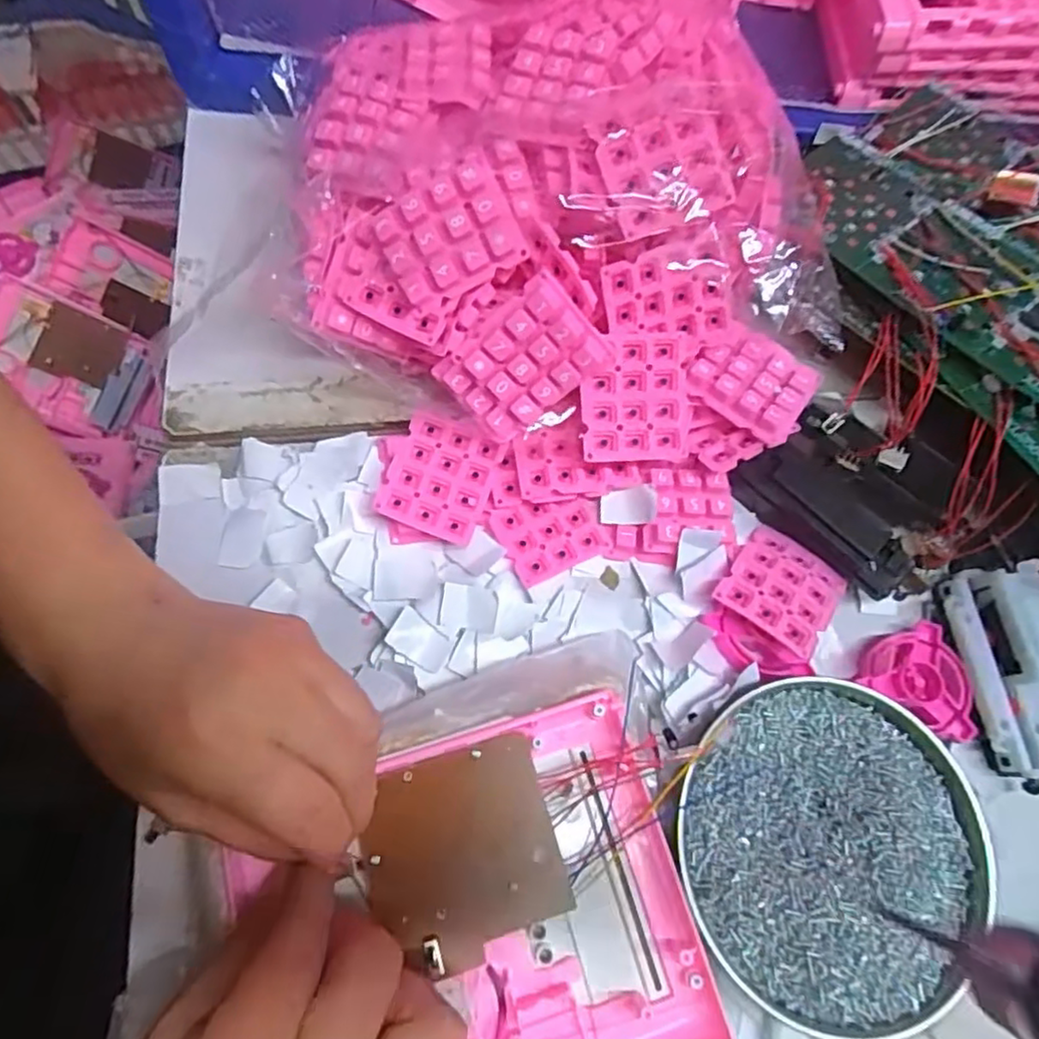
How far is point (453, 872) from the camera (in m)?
0.258
